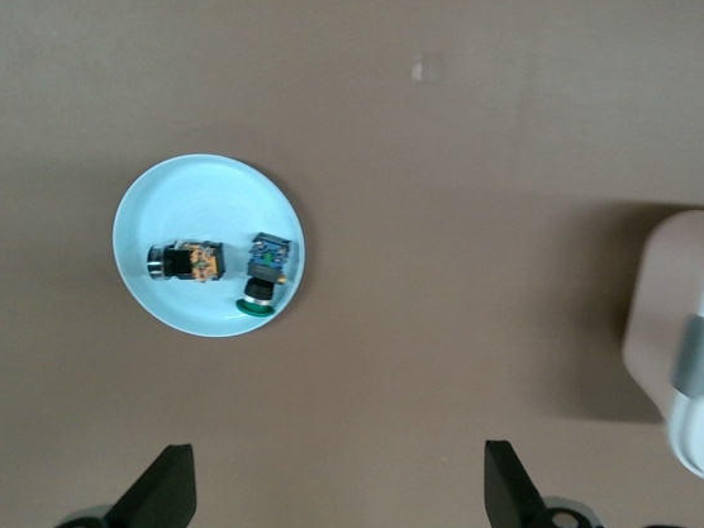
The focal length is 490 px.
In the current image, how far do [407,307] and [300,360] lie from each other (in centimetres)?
13.0

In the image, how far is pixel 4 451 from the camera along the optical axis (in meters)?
0.57

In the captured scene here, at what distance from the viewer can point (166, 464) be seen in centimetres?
13.6

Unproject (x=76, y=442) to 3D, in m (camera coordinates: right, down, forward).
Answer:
(-0.315, 0.204, 0.570)

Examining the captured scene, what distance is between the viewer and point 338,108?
0.46 metres

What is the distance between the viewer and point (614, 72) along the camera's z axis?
1.472 ft

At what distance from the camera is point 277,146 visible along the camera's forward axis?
0.47m

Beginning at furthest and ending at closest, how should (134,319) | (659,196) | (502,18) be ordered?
(134,319) → (659,196) → (502,18)

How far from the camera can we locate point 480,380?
0.54m

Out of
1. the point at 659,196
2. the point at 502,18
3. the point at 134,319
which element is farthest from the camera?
the point at 134,319

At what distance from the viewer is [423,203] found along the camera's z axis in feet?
1.60

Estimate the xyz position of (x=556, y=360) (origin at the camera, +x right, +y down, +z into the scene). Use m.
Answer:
(0.226, 0.107, 0.532)

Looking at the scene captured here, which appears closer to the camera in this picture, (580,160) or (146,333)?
(580,160)

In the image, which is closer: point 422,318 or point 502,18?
point 502,18

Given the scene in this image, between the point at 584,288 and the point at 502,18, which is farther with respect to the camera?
the point at 584,288

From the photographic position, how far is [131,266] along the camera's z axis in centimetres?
50.0

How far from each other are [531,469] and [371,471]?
0.19 meters

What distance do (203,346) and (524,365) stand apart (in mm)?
352

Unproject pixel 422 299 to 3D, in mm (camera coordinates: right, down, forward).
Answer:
(74, 37, 516)

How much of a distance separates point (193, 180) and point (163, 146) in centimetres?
4.2

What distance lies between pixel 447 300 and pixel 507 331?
75mm

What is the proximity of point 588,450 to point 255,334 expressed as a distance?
0.41 metres

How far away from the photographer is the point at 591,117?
1.509ft
